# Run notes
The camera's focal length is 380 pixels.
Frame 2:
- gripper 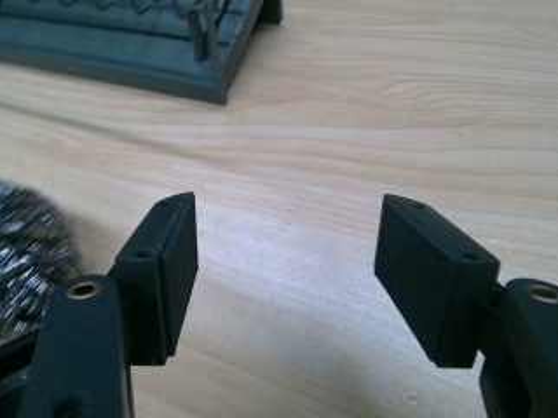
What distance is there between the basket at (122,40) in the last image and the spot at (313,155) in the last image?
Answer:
About 14.7 cm.
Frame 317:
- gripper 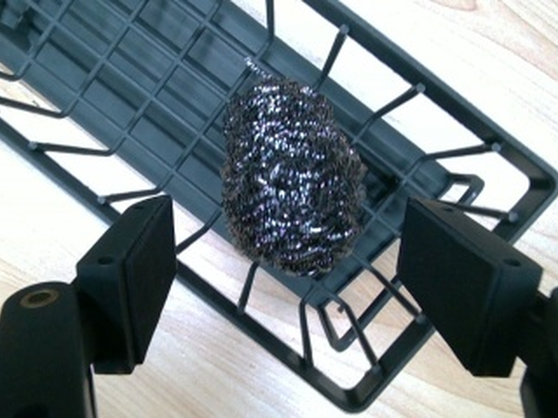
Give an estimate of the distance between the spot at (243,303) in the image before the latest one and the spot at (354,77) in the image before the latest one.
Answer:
About 15.0 cm.
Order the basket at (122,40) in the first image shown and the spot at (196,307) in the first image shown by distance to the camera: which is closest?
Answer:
The spot at (196,307) in the first image shown.
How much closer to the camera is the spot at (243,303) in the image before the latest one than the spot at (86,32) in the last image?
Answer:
3.1 cm.
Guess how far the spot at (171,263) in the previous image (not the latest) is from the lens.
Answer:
About 7.7 cm.
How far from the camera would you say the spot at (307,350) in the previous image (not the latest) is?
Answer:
About 13.4 cm.
